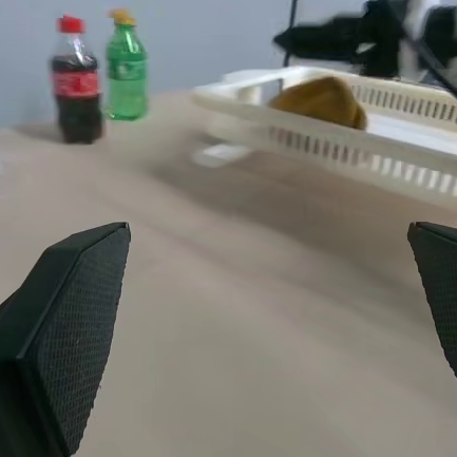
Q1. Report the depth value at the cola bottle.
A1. ~486 millimetres.

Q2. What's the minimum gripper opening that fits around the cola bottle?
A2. ~52 millimetres.

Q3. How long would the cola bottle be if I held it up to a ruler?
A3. ~148 millimetres.

